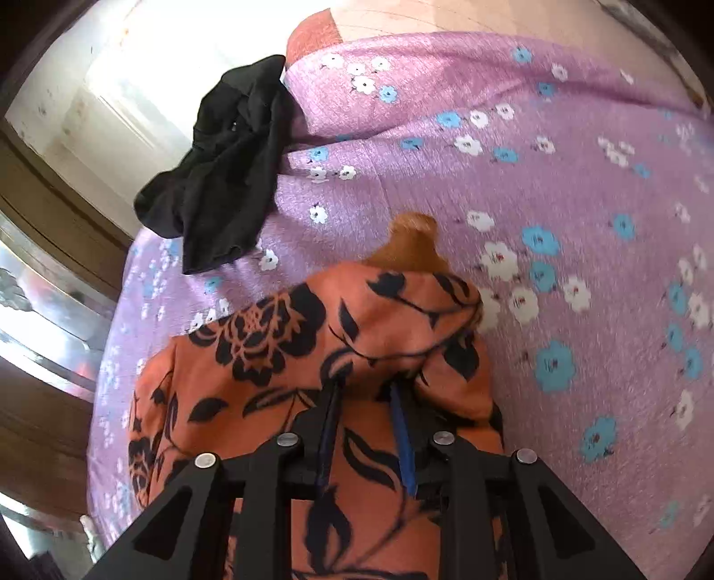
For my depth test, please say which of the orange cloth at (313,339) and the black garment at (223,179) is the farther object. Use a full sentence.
When the orange cloth at (313,339) and the black garment at (223,179) are compared by camera distance, the farther is the black garment.
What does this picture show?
A black two-fingered gripper is at an orange cloth with a black floral print, with a black cloth nearby on purple flowered fabric.
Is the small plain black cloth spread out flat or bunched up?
Bunched up
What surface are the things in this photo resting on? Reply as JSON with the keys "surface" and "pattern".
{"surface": "purple fabric", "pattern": "white and blue flowers"}
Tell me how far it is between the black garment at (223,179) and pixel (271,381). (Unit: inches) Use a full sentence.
In the real scene, the black garment at (223,179) and pixel (271,381) are separated by 10.6 inches, point to point.
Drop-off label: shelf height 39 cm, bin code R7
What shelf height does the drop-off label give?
The label gives a shelf height of 39 cm.
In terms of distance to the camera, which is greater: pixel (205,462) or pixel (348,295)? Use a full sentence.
Checking pixel (205,462) against pixel (348,295), the farther from the camera turns out to be pixel (348,295).
